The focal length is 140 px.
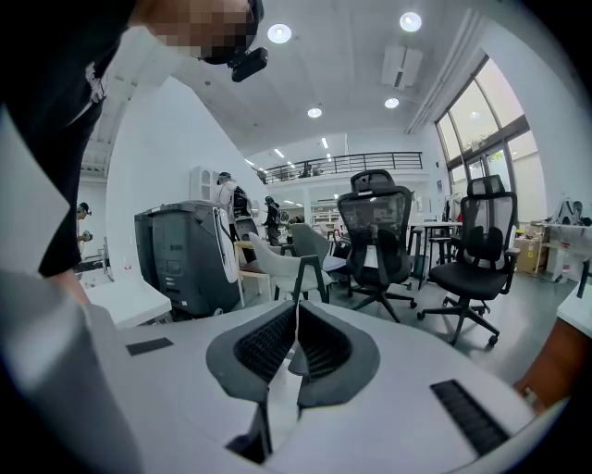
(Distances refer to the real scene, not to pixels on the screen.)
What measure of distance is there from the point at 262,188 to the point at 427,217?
6.124 m

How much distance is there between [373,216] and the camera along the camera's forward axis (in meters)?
0.881

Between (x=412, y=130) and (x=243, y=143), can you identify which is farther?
(x=243, y=143)

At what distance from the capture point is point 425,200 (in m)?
4.102

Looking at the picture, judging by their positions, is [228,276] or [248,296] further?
[248,296]

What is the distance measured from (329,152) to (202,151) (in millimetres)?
5576

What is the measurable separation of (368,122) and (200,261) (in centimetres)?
694.3

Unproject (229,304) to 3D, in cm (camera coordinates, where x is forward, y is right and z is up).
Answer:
(119.5, -65.1, -68.0)

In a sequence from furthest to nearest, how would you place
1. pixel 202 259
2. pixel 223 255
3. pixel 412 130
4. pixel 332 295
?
pixel 412 130 > pixel 332 295 > pixel 223 255 > pixel 202 259

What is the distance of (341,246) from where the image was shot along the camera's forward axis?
1608 millimetres

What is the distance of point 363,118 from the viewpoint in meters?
4.466

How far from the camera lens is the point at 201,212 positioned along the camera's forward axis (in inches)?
39.01

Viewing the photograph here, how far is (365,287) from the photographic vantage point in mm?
962

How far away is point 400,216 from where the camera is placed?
75.4 cm

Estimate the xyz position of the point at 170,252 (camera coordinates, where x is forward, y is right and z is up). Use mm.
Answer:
(867, -984, -145)

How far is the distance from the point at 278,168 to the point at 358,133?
4074 mm

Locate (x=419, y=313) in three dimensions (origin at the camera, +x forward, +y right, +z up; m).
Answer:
(0.839, 0.999, -0.653)

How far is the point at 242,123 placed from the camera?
503.3 centimetres

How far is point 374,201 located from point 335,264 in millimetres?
666

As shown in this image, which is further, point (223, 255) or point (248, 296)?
point (248, 296)

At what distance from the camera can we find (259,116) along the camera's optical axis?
4.753 meters

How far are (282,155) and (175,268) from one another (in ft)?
23.299

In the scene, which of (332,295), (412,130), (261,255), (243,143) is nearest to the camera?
(261,255)
